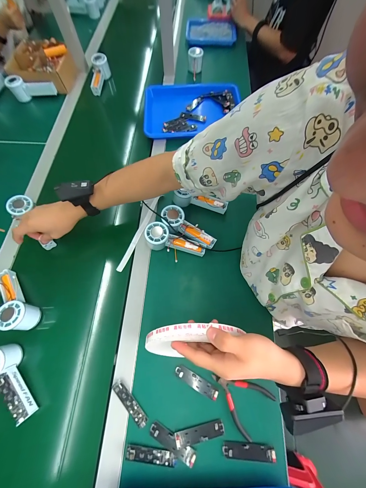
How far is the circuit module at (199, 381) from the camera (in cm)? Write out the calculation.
Edges: (175, 369), (217, 396)
Physical span ≈ 10.3 cm
Apparent span = √((217 - 175)² + (396 - 369)²) = 50 px
Focal length ≈ 200 px
Distance = focal length · physical span / apparent span = 200 · 10.3 / 50 = 41.2 cm
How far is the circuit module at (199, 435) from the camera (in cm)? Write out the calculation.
Edges: (175, 441), (223, 425)
Physical span ≈ 9.5 cm
Apparent span = √((223 - 175)² + (441 - 425)²) = 51 px
Distance = focal length · physical span / apparent span = 200 · 9.5 / 51 = 37.3 cm
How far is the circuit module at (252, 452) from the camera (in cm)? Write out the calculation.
Edges: (222, 448), (275, 454)
Physical span ≈ 9.8 cm
Apparent span = √((275 - 222)² + (454 - 448)²) = 53 px
Distance = focal length · physical span / apparent span = 200 · 9.8 / 53 = 37.0 cm
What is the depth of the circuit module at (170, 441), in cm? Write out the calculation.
Edges: (150, 426), (194, 462)
Physical span ≈ 10.5 cm
Apparent span = √((194 - 150)² + (462 - 426)²) = 57 px
Distance = focal length · physical span / apparent span = 200 · 10.5 / 57 = 36.8 cm
